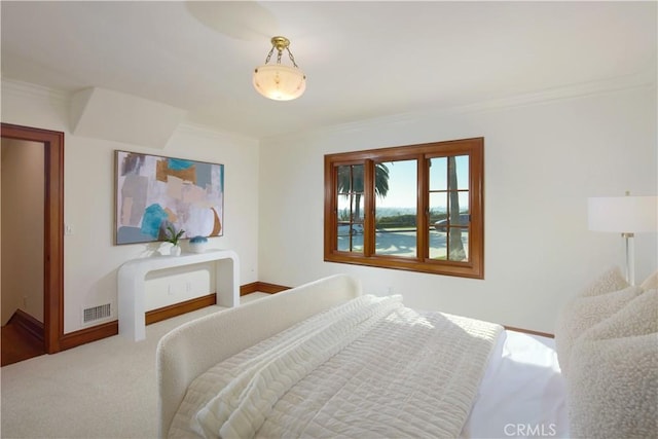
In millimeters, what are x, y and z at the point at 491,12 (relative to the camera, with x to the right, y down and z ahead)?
(909, -1153, 1838)

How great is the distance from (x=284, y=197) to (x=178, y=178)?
149cm

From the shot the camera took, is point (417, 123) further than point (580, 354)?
Yes

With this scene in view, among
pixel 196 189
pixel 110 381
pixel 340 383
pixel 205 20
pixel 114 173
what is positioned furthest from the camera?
pixel 196 189

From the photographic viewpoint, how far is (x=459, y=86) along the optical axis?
2.97 metres

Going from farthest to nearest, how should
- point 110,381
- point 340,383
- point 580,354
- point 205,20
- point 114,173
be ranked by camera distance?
point 114,173, point 110,381, point 205,20, point 340,383, point 580,354

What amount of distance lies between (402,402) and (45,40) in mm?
2950

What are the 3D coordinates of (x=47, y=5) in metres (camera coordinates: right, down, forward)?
(-1.51, -1.15, 1.77)

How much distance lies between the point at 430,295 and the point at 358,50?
271 centimetres

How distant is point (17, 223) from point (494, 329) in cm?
493

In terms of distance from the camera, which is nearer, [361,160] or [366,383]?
[366,383]

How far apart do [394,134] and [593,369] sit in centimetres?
336

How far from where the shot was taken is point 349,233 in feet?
14.7

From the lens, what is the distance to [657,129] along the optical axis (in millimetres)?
2723

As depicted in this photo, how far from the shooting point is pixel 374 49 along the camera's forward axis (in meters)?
2.26

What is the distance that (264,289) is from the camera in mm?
5180

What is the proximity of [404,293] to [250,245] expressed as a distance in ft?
8.18

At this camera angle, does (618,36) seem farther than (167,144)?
No

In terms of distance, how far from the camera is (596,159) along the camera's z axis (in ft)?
9.66

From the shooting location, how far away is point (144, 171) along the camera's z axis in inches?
147

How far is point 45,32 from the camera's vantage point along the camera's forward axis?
2.04m

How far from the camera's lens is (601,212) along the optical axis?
7.64 feet

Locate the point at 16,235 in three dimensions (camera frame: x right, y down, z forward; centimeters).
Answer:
(-358, 19, 378)
